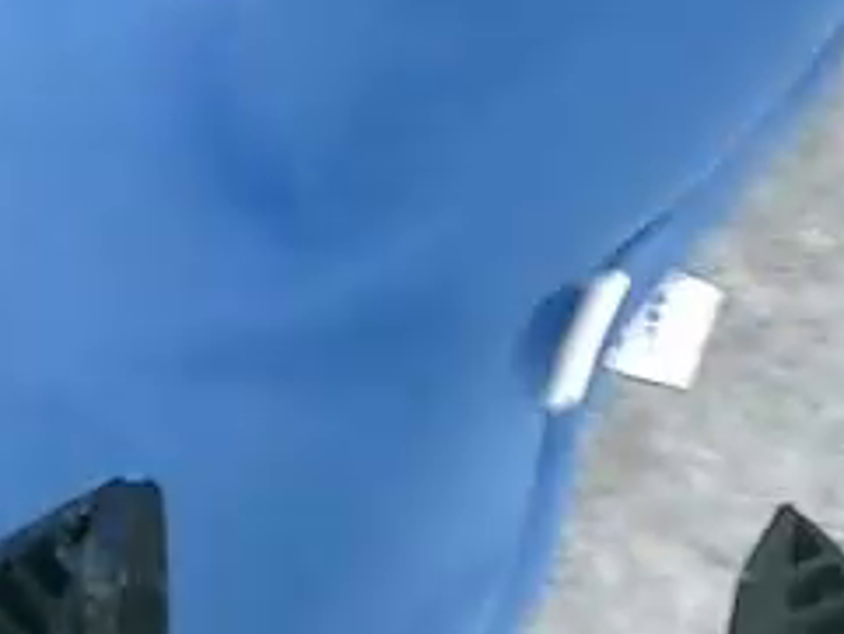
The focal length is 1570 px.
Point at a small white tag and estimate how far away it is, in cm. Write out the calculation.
Pixel: (663, 348)
Endpoints: (645, 380), (684, 274)
Size in pixels = sqrt((684 - 645)^2 + (380 - 274)^2) = 113 px
Actual size ≈ 1.4 cm
Depth = focal length * actual size / size in pixels = 1570 * 1.4 / 113 = 19.5 cm
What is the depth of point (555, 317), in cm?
19.0
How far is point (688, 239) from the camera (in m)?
0.200
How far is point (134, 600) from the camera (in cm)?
12.0
